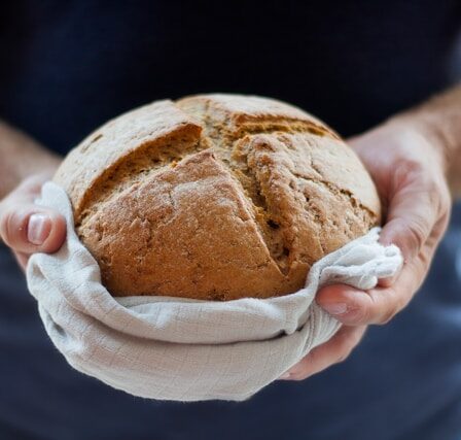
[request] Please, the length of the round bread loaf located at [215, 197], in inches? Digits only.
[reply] 8
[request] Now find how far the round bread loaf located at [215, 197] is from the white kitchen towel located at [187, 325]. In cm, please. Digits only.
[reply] 8
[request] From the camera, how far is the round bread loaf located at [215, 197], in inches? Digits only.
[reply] 23
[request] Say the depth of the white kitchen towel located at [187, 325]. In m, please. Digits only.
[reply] 0.58
